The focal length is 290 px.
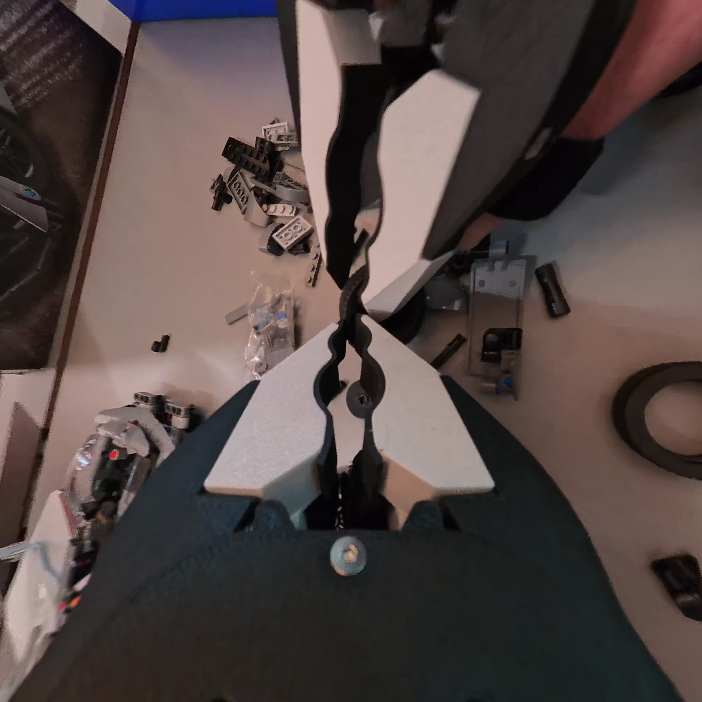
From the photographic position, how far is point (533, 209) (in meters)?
0.086

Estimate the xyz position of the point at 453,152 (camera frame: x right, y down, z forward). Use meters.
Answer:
(0.023, -0.044, 0.065)

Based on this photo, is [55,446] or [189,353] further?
[55,446]

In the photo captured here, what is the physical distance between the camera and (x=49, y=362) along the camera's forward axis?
0.372 m

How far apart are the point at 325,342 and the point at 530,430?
108 millimetres

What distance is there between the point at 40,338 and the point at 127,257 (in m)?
0.177

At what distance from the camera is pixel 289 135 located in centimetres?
20.4

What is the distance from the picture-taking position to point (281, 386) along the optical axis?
91 mm

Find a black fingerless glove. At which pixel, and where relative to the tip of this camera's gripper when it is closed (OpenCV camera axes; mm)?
[547,178], offset (52, -31, -73)

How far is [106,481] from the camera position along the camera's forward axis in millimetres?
233

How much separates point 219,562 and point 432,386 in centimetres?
6.8

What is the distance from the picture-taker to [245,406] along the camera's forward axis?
84mm

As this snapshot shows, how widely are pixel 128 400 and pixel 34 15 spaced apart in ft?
1.192

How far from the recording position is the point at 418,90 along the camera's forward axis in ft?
0.213

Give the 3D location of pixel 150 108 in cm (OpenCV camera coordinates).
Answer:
(-20.3, -24.5, 29.8)

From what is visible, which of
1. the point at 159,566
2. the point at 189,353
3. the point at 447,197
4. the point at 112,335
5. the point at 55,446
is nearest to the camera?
the point at 159,566

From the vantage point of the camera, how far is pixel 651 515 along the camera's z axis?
12.1 cm

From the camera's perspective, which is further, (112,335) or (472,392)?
(112,335)
